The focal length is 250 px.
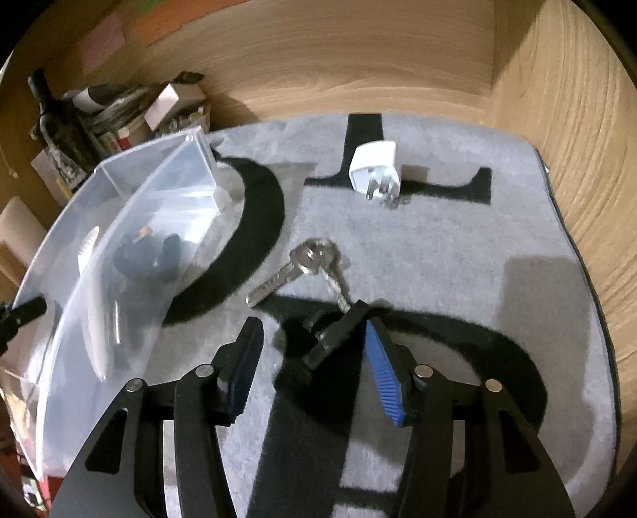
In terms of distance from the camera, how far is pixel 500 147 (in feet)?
0.583

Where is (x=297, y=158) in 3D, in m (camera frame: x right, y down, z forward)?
(-0.015, -0.106, 0.230)

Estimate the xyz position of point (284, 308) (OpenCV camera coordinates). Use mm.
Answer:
(-16, 26, 143)

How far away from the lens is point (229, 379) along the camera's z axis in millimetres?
72

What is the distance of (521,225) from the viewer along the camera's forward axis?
0.469 feet

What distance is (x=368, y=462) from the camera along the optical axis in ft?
0.282

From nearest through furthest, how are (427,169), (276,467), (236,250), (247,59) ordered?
(276,467) < (236,250) < (427,169) < (247,59)

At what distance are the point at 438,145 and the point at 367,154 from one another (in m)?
0.105

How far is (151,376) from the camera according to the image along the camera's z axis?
124 millimetres

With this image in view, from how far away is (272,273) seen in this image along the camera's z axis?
0.518 feet

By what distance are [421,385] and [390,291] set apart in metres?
0.073

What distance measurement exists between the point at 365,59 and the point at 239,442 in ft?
1.330

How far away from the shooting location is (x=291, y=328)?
13.4 cm

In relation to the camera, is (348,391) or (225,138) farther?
(225,138)

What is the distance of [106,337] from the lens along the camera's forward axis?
9.9 cm

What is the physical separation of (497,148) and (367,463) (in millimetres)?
287

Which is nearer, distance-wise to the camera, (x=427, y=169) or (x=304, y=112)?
(x=427, y=169)

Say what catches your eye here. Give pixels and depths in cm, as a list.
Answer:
- mat (438, 247): 14.9 cm
- black key fob (335, 335): 12.0 cm
